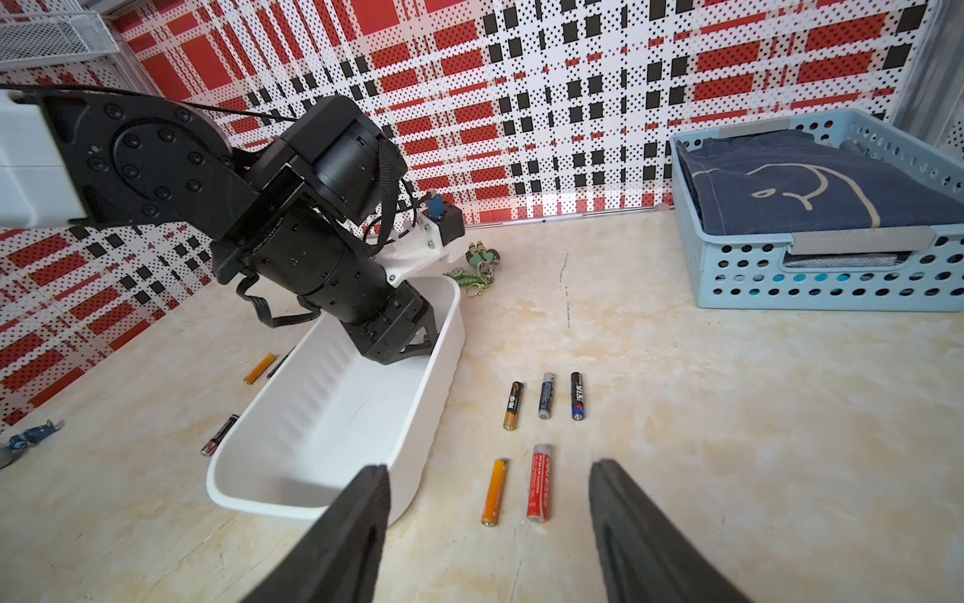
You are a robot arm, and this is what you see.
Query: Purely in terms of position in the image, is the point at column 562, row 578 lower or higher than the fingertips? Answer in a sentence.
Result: In the image, the point at column 562, row 578 appears lower than the fingertips.
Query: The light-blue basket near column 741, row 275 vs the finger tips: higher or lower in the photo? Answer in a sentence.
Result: The light-blue basket near column 741, row 275 is higher in the photo.
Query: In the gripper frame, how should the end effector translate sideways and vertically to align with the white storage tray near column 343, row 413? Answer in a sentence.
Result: Move the gripper 5.9 inches to the left and 6.7 inches down.
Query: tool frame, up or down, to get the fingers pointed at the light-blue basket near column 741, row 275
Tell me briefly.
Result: You'd move down.
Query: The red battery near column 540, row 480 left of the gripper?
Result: No
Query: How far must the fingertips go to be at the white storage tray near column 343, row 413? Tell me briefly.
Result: The gap is 11.9 inches.
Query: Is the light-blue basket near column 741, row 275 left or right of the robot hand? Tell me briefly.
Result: Right, I think.
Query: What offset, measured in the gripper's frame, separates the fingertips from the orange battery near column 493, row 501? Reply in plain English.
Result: 0.2 inches to the right, 5.8 inches down and 3.8 inches forward in the gripper frame.
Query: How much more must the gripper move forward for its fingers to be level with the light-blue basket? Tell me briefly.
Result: 8.9 inches.
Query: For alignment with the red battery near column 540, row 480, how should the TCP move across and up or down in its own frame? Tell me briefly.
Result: Go 1.5 inches to the right and 5.3 inches down.
